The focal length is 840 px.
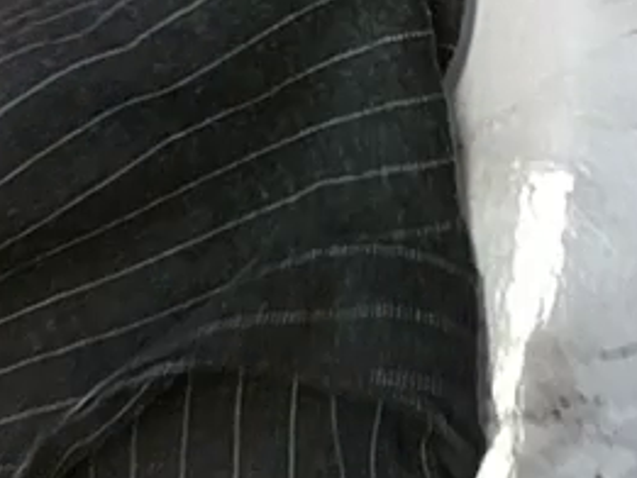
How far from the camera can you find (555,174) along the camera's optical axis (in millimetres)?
165

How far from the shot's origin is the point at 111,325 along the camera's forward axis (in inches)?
6.92

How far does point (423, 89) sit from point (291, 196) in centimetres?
3.4

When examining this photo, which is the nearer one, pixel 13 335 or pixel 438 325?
pixel 438 325

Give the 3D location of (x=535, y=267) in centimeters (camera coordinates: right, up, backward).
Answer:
(4.3, -0.6, -16.4)

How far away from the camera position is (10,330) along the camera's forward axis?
181 millimetres

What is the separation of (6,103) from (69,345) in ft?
0.175

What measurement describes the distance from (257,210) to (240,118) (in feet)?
0.062

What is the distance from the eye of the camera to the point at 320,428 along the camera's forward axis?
6.35 inches

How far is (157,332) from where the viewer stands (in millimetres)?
173

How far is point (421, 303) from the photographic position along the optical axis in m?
0.156

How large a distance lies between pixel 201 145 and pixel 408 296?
0.052 meters

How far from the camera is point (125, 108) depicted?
0.538ft

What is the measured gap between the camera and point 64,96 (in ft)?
0.537

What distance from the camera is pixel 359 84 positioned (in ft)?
0.540

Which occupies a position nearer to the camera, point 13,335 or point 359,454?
point 359,454

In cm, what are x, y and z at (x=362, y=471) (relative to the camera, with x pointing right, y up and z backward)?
(0.8, -4.5, -15.9)

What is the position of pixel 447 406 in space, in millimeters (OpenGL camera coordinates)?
(24, -32, -156)

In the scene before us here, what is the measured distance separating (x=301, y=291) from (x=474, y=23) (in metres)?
0.069
